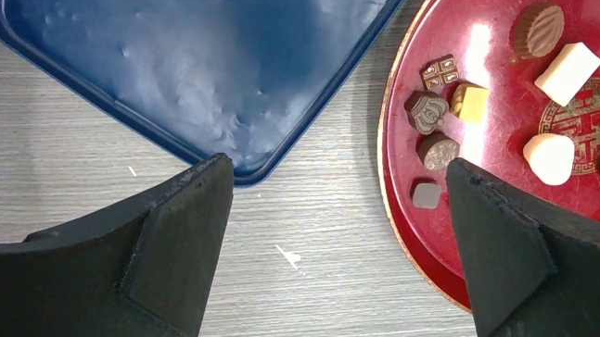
1. Suppose the blue lid gets bumped rightward in the photo. Does that move it toward the centre?
Yes
2. Which half of the photo, right or left, would you crop off to keep the blue lid?
Right
